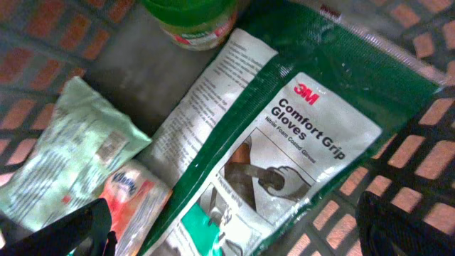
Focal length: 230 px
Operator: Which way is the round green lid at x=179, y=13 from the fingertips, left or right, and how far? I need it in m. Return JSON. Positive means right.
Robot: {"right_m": -0.027}
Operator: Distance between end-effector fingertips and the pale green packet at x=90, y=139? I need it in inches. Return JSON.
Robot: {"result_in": 5.5}
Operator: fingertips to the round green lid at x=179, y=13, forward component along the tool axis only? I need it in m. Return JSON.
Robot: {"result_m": 0.075}
